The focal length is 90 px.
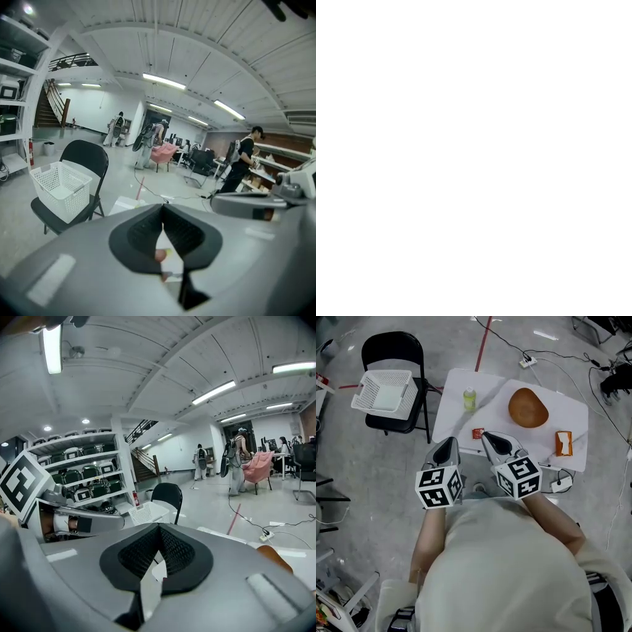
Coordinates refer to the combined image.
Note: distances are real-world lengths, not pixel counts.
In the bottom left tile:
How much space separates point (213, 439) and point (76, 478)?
4.95m

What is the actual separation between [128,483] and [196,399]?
279.7cm

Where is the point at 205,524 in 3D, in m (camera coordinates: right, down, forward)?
(0.701, 0.745, 1.192)

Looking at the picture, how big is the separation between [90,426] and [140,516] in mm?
3114

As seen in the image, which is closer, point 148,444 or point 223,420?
point 223,420

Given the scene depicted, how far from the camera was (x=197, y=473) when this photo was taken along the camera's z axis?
364.0cm

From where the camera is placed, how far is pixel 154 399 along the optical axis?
2.35 m

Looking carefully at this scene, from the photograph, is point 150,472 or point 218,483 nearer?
point 218,483

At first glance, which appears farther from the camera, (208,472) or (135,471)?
(135,471)

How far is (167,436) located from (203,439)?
2.37 metres

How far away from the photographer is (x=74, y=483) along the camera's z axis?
133.8 centimetres

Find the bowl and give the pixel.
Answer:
(273, 557)

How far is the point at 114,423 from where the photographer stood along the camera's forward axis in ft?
7.20

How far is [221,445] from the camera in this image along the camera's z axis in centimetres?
424.1

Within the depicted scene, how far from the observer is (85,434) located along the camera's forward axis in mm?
1433

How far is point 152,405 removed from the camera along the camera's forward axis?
2620 mm

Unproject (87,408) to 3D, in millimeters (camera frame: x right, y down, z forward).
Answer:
(-1829, -1701, 1807)

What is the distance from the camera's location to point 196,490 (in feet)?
8.71
